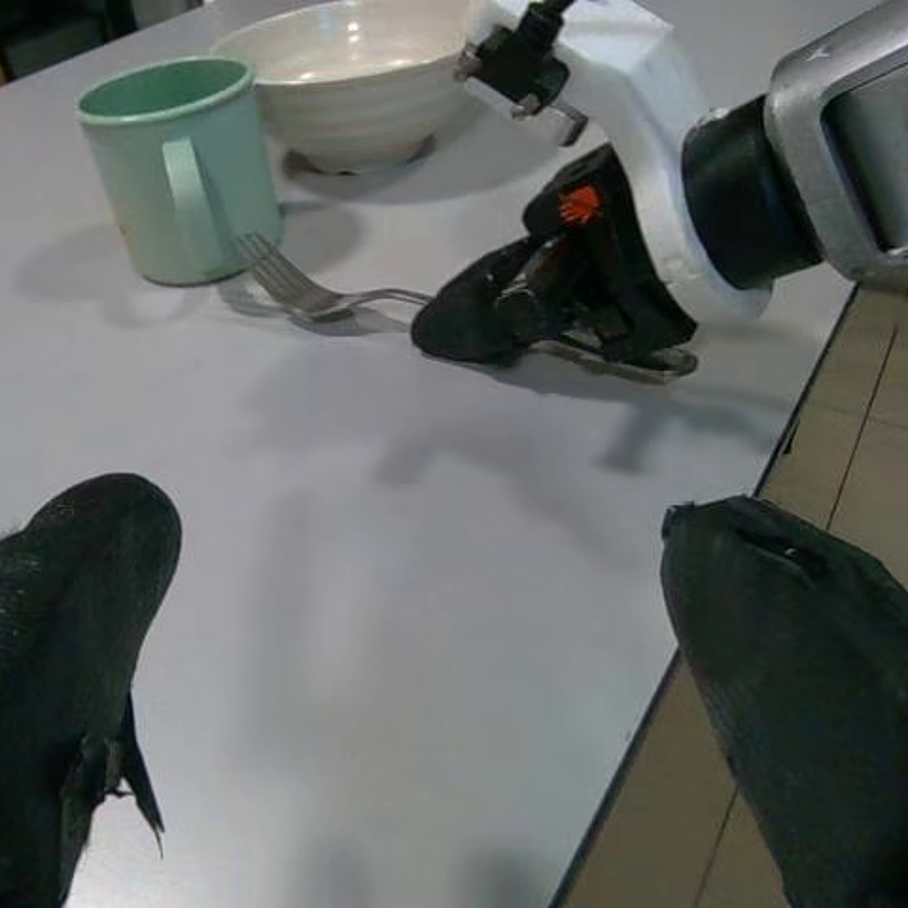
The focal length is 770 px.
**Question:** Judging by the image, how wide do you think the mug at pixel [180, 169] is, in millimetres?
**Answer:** 73

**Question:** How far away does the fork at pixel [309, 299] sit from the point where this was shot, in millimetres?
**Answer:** 336

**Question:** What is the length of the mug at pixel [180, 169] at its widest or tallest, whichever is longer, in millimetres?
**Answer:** 110

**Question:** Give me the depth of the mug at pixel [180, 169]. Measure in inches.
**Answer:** 12.2

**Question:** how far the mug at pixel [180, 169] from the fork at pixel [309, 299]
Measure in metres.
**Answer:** 0.074

